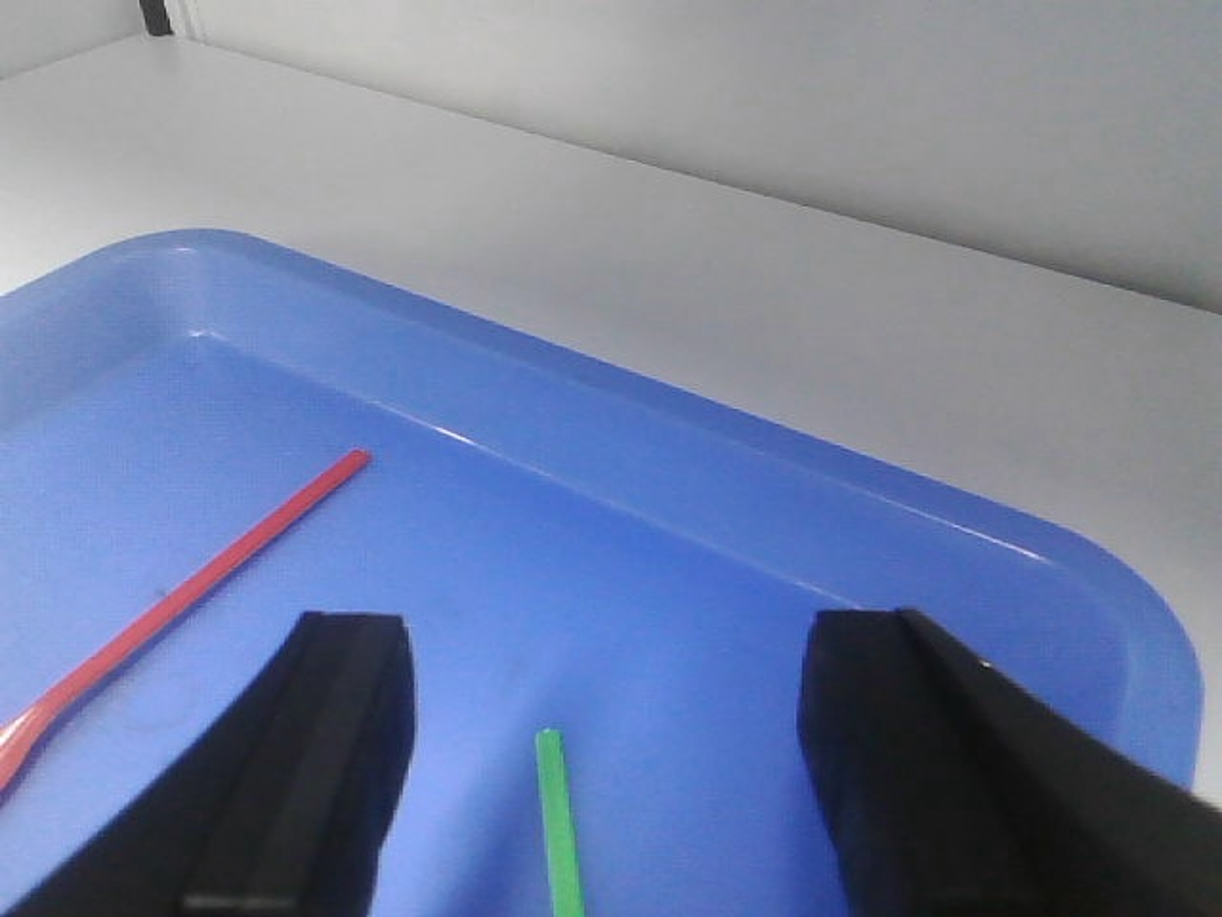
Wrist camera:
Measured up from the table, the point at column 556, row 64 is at 3.3 cm.
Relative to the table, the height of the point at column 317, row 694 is 10.4 cm.
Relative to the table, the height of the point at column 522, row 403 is 2.1 cm.
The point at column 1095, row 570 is 3.1 cm above the table.
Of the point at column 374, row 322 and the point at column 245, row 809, the point at column 245, row 809 is higher.
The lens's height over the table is 19.0 cm.
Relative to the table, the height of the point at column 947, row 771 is 11.0 cm.
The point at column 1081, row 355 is 0.0 cm above the table.
